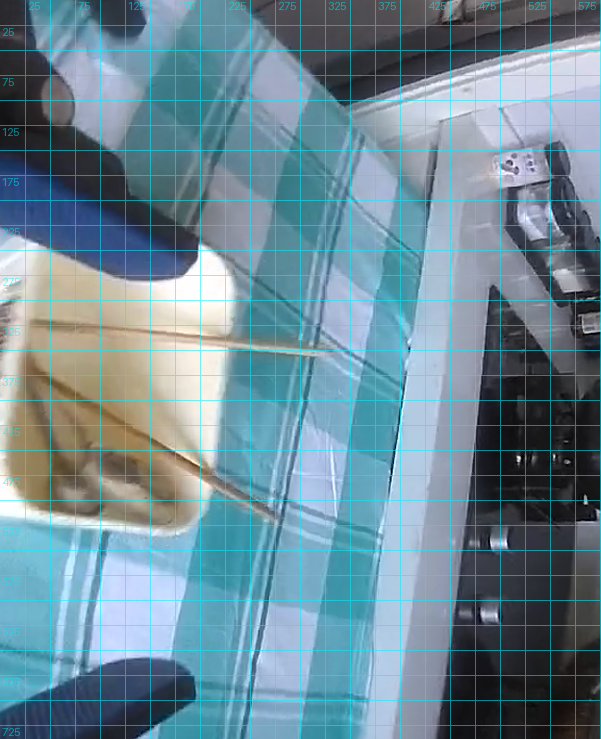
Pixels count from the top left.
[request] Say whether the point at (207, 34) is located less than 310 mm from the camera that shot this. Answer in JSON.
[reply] {"result": false}
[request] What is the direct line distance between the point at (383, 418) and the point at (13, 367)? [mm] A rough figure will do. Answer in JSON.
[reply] {"result_mm": 491}
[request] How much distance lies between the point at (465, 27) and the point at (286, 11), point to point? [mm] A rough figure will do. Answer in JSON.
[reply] {"result_mm": 583}
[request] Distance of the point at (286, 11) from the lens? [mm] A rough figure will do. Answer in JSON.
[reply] {"result_mm": 1312}
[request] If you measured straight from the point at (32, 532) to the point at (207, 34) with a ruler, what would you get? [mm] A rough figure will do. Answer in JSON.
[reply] {"result_mm": 461}
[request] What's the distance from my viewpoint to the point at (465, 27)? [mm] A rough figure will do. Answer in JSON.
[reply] {"result_mm": 881}
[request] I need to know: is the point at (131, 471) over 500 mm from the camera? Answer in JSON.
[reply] {"result": false}
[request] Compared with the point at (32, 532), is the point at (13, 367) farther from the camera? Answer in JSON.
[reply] {"result": false}
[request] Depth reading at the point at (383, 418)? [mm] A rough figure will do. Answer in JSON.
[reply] {"result_mm": 711}
